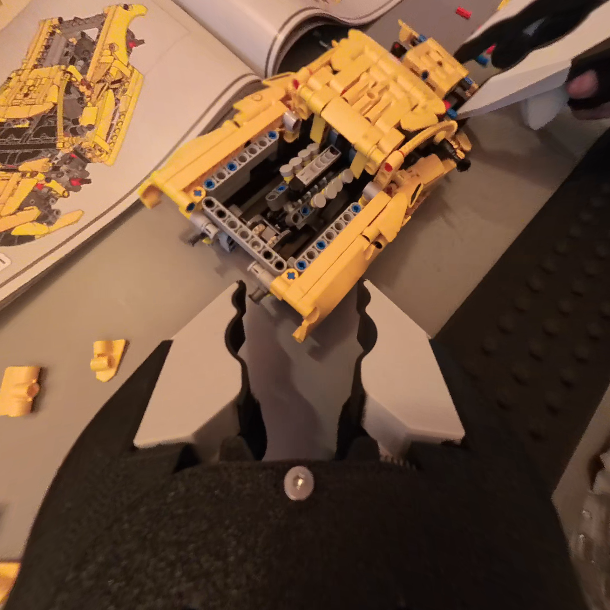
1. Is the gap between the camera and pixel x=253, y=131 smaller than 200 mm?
Yes
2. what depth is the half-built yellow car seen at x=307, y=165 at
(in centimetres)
15 cm.
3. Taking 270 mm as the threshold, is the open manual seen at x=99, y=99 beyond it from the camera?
No
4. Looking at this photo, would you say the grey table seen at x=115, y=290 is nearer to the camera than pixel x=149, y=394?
No
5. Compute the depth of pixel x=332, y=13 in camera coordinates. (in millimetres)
Approximately 201 mm.
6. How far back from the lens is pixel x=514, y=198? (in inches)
Close to 9 in.
